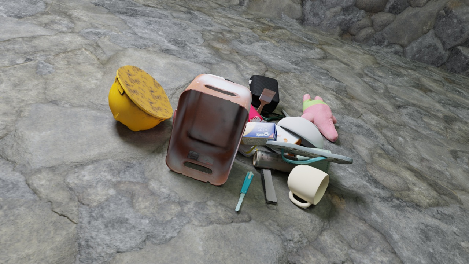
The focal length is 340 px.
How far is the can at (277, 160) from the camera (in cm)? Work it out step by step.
Edges: (252, 157), (296, 165)
Real size ≈ 14.1 cm
Size in pixels = √((296 - 252)² + (165 - 157)²) = 45 px
Distance from the camera = focal length · real size / size in pixels = 340 · 14.1 / 45 = 106.5 cm
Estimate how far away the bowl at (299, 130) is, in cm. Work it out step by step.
Edges: (285, 117), (322, 148)
Real size ≈ 17.0 cm
Size in pixels = √((322 - 285)² + (148 - 117)²) = 48 px
Distance from the camera = focal length · real size / size in pixels = 340 · 17.0 / 48 = 120.4 cm
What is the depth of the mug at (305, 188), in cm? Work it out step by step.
Edges: (305, 164), (305, 207)
Real size ≈ 12.5 cm
Size in pixels = 207 - 164 = 43 px
Distance from the camera = focal length · real size / size in pixels = 340 · 12.5 / 43 = 98.8 cm
